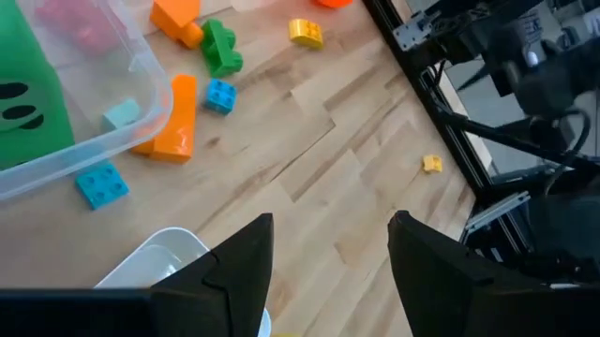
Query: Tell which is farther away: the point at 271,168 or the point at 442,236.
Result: point at 271,168
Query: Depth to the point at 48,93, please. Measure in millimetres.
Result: 191
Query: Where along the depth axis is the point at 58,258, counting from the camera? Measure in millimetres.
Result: 261
